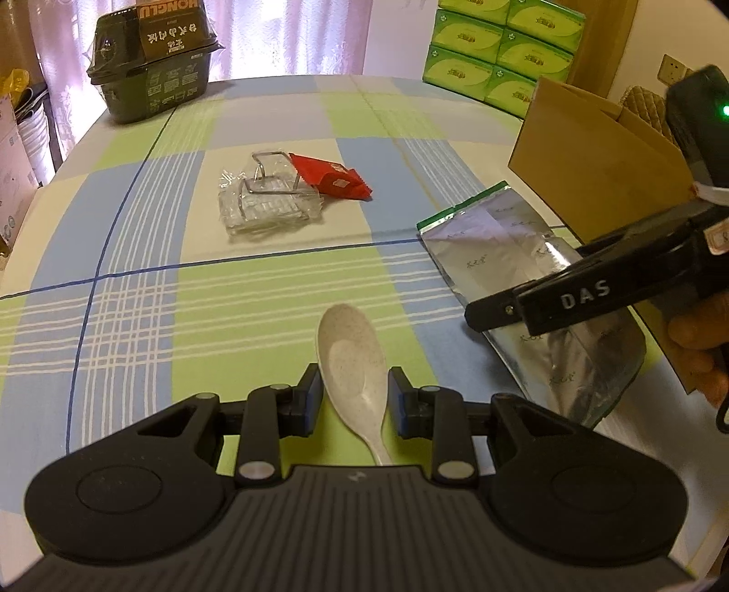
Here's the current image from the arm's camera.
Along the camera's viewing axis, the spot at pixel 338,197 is 28.1 cm out.
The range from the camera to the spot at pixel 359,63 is 122.7 cm.
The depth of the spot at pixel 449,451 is 6.7 cm.
